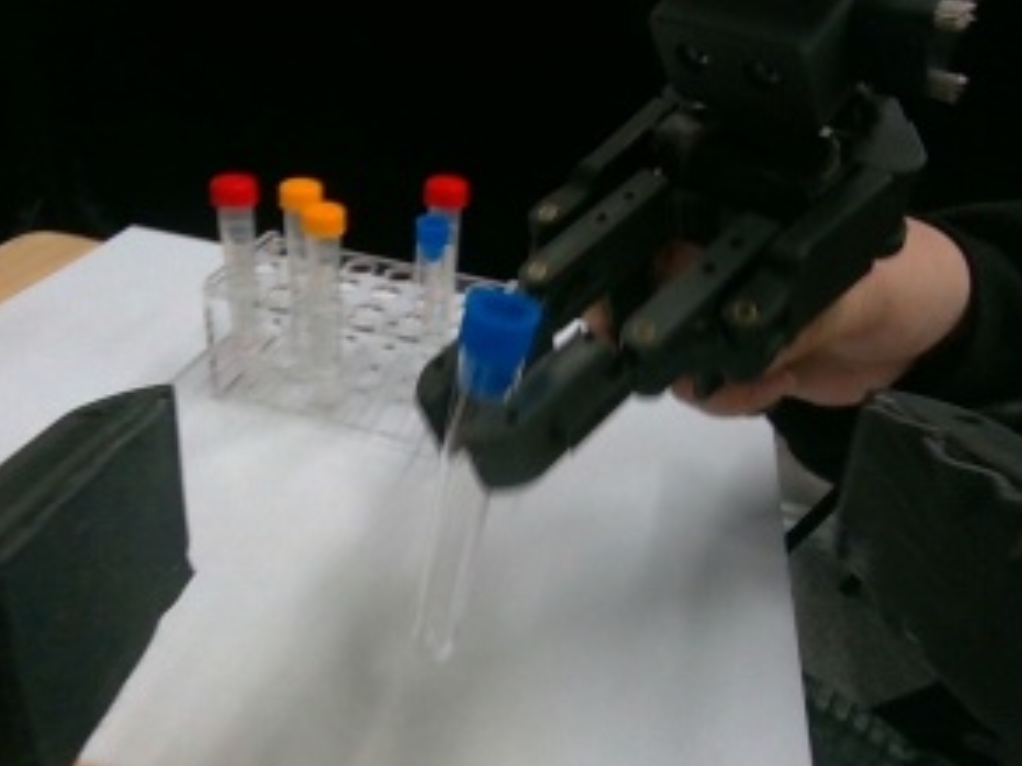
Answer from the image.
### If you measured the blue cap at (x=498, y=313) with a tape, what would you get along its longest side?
About 2.3 centimetres.

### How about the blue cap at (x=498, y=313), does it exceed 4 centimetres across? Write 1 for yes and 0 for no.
0

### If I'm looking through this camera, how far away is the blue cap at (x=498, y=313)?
About 16.6 centimetres.

